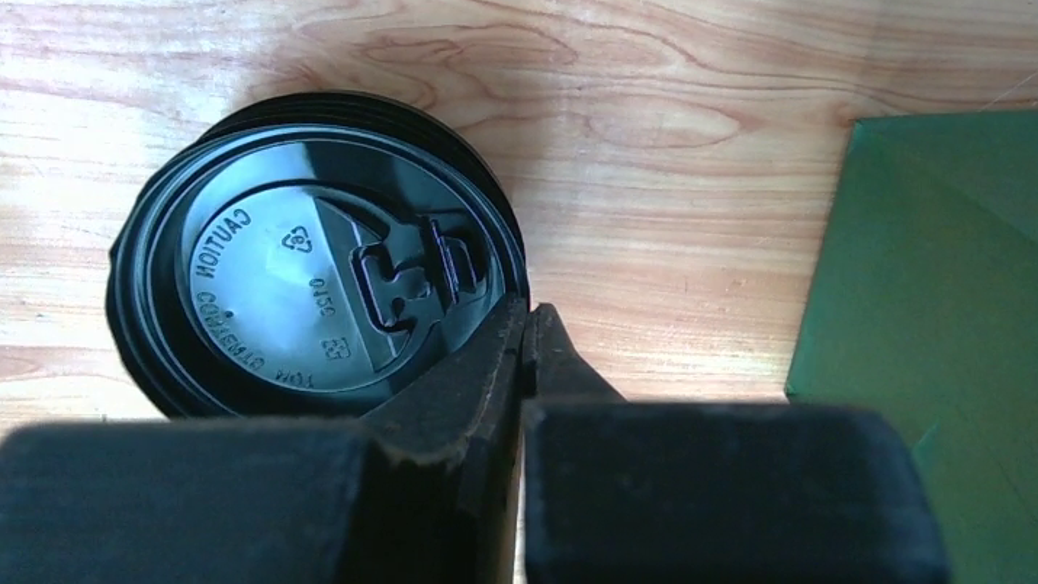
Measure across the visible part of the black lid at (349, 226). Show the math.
True size ~ 9.5 cm
Opposite edges: (138, 381), (464, 143)
Size in the image = sqrt((464 - 138)**2 + (381 - 143)**2) = 404 px
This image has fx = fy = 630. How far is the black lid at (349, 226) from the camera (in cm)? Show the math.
Distance = focal length * true size / size in the image = 630 * 9.5 / 404 = 14.8 cm
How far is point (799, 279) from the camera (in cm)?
20.6
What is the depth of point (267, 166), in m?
0.135
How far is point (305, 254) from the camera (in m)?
0.144
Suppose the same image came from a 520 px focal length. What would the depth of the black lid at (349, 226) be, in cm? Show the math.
Distance = focal length * true size / size in the image = 520 * 9.5 / 404 = 12.2 cm
